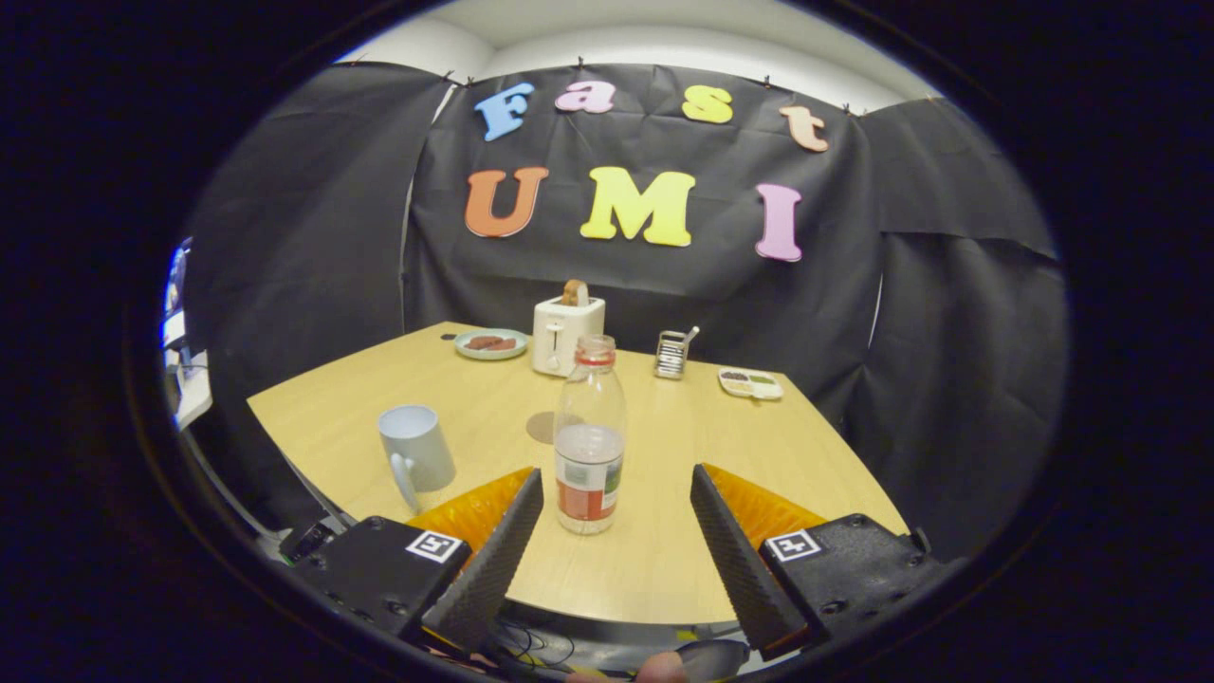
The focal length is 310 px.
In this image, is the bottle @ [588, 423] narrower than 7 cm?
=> yep
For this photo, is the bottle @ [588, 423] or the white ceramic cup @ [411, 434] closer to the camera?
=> the bottle
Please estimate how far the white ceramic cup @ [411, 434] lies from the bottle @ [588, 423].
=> about 203 mm
